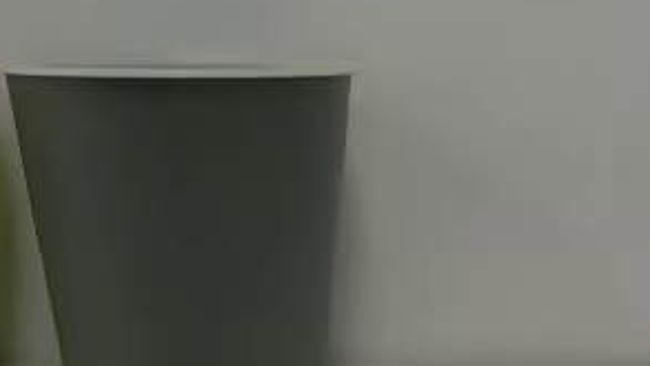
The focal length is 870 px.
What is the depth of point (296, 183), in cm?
48.7
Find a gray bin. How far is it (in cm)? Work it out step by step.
Pixel: (180, 265)
Endpoints: (43, 270), (336, 260)
Size in the image = sqrt((336 - 43)**2 + (270 - 260)**2) = 293 px
Real size ~ 17.0 cm
Distance = focal length * real size / size in the image = 870 * 17.0 / 293 = 50.5 cm
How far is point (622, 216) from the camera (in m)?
0.667
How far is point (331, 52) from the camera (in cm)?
62.0
